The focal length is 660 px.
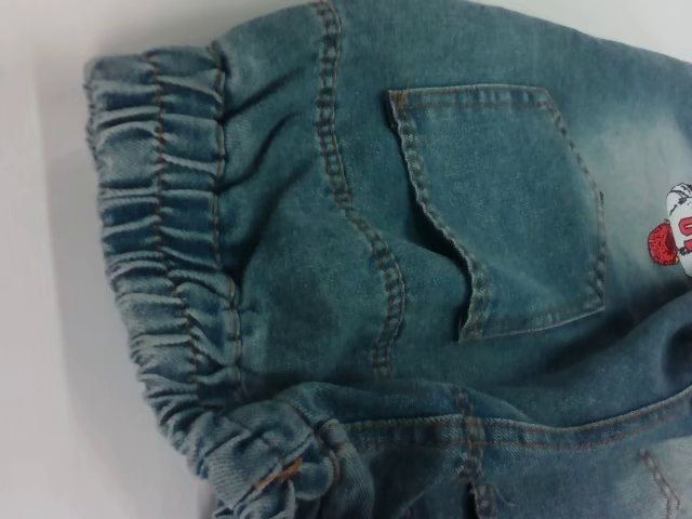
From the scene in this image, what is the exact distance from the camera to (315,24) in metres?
0.236

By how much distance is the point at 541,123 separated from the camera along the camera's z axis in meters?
0.329

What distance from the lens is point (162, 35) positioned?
0.735ft

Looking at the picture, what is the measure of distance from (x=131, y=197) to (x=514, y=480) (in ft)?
0.600

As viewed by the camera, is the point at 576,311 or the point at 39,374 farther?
the point at 576,311

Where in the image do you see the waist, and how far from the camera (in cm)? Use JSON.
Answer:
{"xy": [161, 269], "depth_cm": 19.6}

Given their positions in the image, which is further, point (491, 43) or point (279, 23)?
point (491, 43)

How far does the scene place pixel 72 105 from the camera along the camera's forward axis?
0.663 ft

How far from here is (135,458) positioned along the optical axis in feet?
0.631

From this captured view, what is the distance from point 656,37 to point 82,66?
1.225 ft

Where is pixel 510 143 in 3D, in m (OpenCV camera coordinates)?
(0.081, -0.057, 0.313)

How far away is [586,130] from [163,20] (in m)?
0.233

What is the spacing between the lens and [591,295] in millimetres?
326

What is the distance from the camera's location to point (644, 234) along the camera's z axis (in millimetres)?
371

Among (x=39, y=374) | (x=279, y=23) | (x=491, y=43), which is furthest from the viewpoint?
(x=491, y=43)

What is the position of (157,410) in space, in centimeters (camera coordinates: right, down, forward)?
(-5.2, 4.3, 19.1)

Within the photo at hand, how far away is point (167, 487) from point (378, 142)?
0.482 ft

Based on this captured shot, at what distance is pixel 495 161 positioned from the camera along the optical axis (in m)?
0.305
